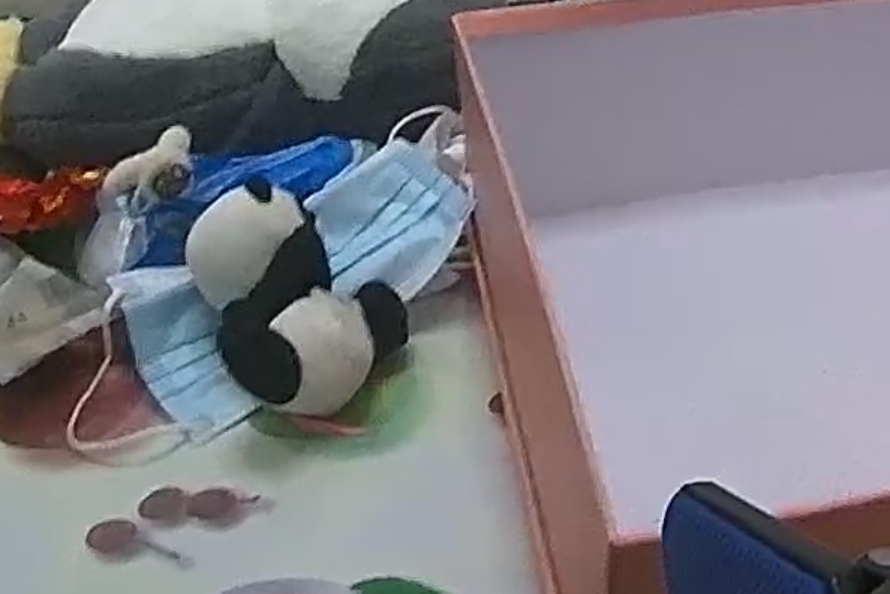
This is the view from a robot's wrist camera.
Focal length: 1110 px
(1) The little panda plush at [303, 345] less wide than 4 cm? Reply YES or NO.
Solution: NO
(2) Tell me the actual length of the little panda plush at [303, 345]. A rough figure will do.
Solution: 10 cm
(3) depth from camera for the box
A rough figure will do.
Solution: 51 cm
